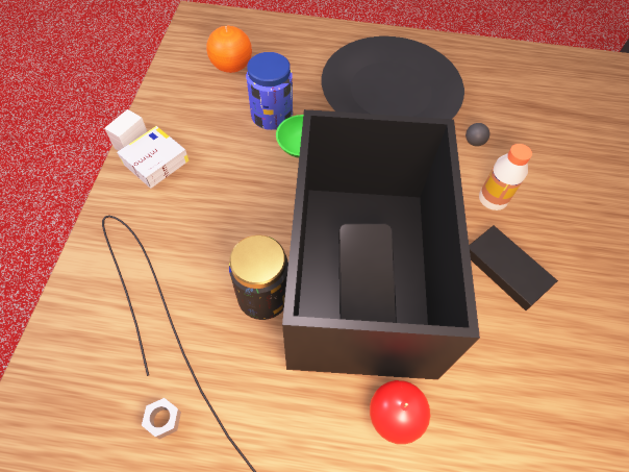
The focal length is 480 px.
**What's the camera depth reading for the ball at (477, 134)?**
about 80.5 centimetres

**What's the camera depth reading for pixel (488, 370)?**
about 63.7 centimetres

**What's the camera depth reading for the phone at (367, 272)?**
about 67.1 centimetres

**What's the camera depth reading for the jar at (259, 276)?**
about 57.0 centimetres

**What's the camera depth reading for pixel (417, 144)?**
about 66.7 centimetres

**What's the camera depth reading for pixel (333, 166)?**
about 71.9 centimetres

